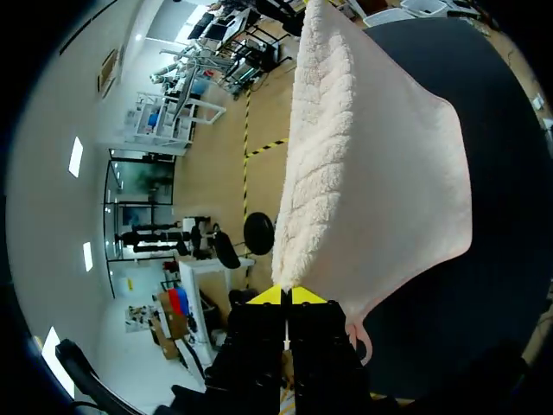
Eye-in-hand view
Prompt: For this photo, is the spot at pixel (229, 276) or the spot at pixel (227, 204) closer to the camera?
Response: the spot at pixel (229, 276)

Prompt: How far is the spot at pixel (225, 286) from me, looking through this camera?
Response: 7.3 feet

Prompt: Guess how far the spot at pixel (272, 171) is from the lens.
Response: 5.4 feet

